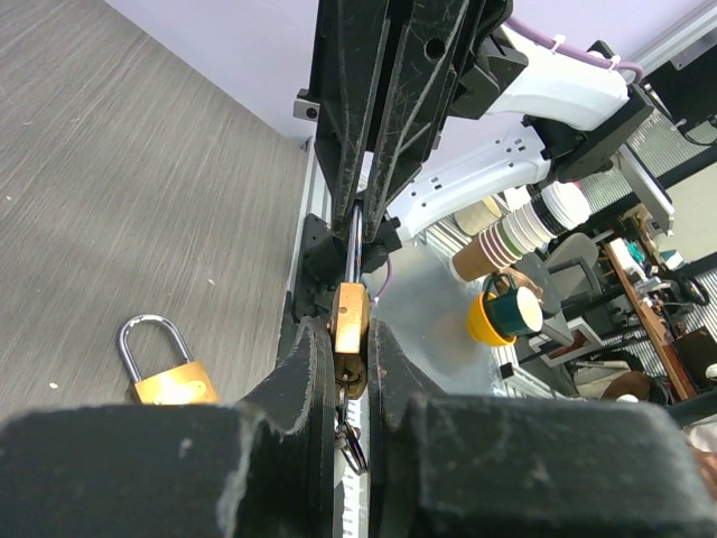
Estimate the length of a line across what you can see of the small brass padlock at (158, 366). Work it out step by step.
Actual size ≈ 5.5 cm
Edges: (132, 379), (190, 352)
Apparent size = sqrt((190 - 132)^2 + (379 - 352)^2) = 64 px
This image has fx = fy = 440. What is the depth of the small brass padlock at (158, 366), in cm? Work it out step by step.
Depth = focal length * actual size / apparent size = 440 * 5.5 / 64 = 37.8 cm
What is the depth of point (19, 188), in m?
0.389
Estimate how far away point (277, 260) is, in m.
0.582
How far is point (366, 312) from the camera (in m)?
0.138
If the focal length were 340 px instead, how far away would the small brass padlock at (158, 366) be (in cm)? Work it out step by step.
Depth = focal length * actual size / apparent size = 340 * 5.5 / 64 = 29.2 cm
